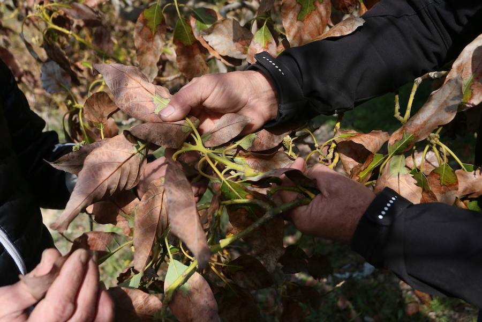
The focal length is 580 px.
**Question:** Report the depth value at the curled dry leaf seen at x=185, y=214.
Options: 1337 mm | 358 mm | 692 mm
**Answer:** 692 mm

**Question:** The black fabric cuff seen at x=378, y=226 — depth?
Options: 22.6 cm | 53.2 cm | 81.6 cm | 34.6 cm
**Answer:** 81.6 cm

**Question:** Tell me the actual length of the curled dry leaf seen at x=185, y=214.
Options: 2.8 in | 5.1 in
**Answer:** 5.1 in

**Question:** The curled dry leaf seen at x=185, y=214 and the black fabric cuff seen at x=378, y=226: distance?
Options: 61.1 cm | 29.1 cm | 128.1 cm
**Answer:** 29.1 cm

